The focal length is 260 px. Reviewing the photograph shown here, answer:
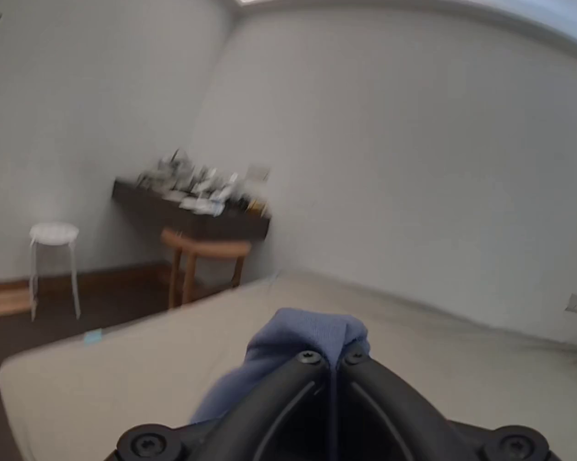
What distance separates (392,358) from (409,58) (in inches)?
63.31

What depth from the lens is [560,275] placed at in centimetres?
87.3

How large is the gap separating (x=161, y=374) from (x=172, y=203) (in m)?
0.919

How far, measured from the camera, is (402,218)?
4.272ft

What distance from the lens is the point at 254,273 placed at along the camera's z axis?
5.658ft

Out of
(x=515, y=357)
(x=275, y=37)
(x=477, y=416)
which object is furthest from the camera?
(x=275, y=37)

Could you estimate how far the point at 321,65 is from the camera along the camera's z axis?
1486 millimetres

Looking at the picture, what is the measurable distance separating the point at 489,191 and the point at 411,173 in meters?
0.451

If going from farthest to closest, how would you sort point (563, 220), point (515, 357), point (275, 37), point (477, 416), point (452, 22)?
point (275, 37) → point (452, 22) → point (563, 220) → point (515, 357) → point (477, 416)

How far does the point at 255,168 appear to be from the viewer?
1705 millimetres

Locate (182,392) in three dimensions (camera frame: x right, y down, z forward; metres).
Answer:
(-0.229, 0.324, 0.441)

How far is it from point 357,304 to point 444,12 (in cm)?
190.5

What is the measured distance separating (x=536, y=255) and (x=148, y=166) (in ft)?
8.334

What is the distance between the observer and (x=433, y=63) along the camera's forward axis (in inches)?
46.23

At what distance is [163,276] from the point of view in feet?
6.660

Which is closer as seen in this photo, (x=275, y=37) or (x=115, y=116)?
(x=115, y=116)

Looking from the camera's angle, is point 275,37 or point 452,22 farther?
point 275,37

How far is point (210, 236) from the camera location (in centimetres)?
122.1

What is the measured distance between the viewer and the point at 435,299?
1.221m

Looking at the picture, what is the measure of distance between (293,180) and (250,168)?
1.095 feet

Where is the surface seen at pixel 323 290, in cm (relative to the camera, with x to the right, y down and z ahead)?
(17.1, 29.7, 126.2)

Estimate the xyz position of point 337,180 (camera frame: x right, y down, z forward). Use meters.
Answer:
(0.276, -0.290, 1.464)

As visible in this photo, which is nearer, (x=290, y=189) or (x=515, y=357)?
(x=515, y=357)
